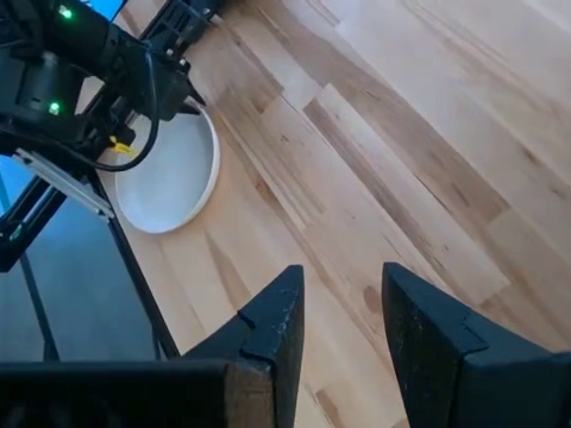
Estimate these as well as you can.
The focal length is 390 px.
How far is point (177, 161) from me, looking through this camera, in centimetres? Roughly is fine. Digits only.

55

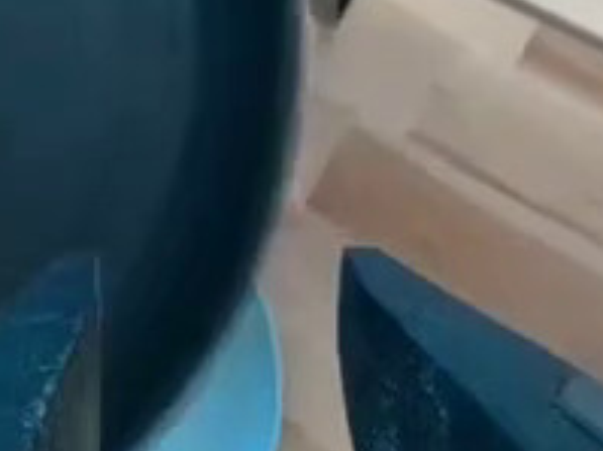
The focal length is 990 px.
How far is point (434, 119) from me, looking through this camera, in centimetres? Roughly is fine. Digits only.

41

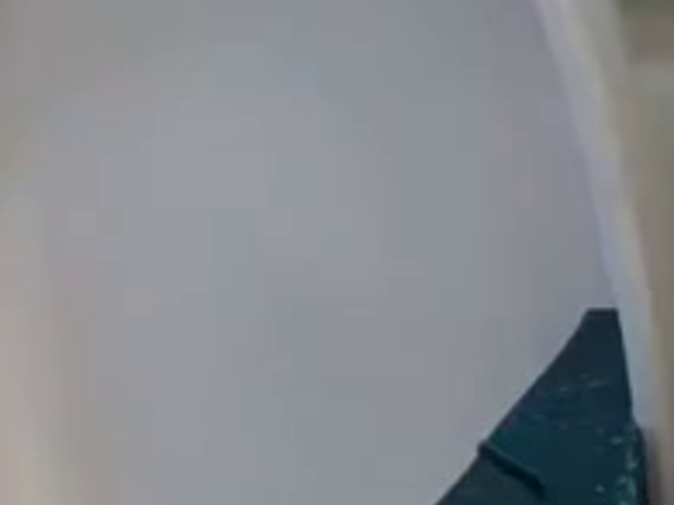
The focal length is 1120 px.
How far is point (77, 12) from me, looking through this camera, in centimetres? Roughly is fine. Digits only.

20

